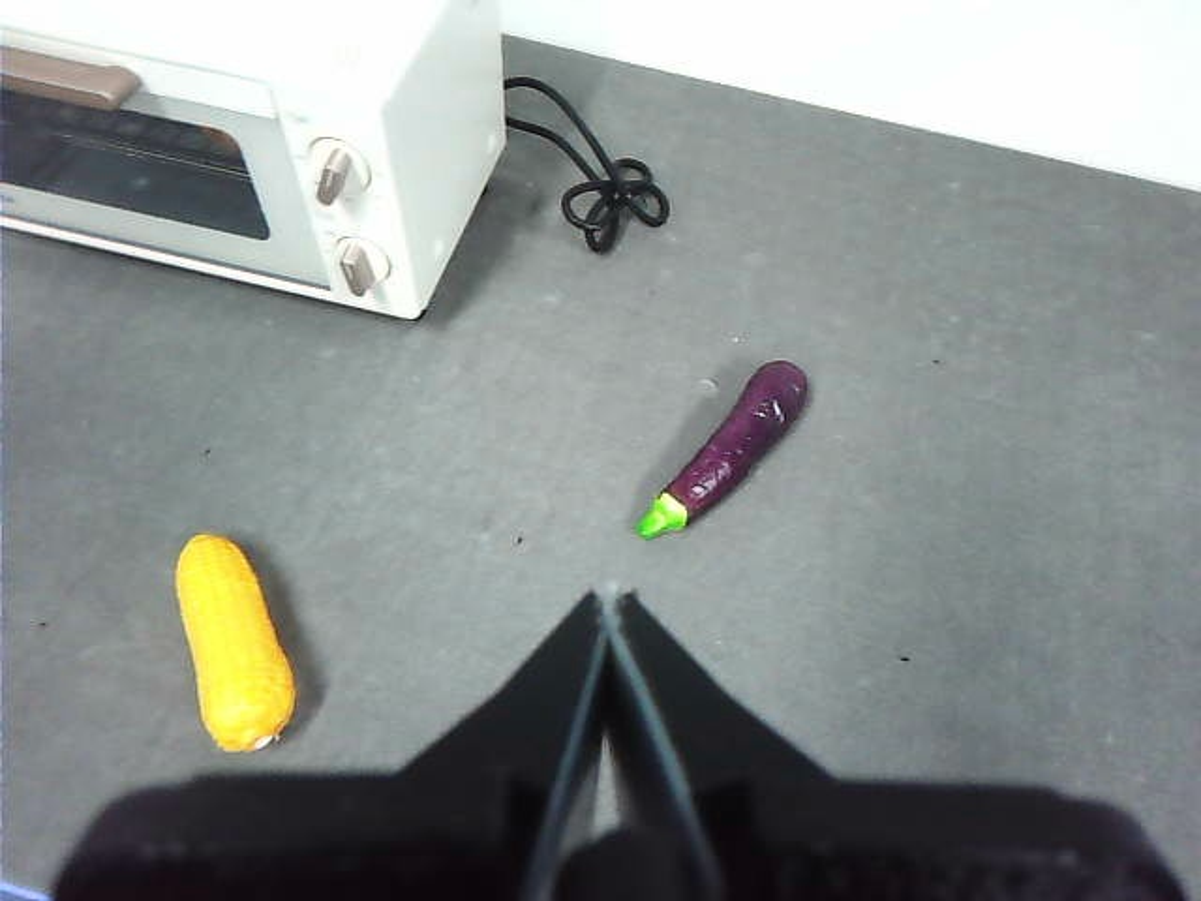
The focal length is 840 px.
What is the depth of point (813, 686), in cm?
50.1
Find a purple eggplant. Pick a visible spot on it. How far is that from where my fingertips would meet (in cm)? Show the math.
Where the fingertips would meet: pixel (615, 610), depth ~ 13.4 cm
Purple eggplant: pixel (730, 447), depth ~ 54.7 cm
Forward = object depth - fingertip depth = 54.7 - 13.4 = 41.3 cm
Right of the fingertips ~ 7.4 cm
Down from the fingertips ~ -2.6 cm
Distance = sqrt(forward**2 + right**2 + down**2) = sqrt(41.3**2 + 7.4**2 + (-2.6)**2) = 42.0 cm
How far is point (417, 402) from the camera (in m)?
0.592
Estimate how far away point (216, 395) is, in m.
0.584
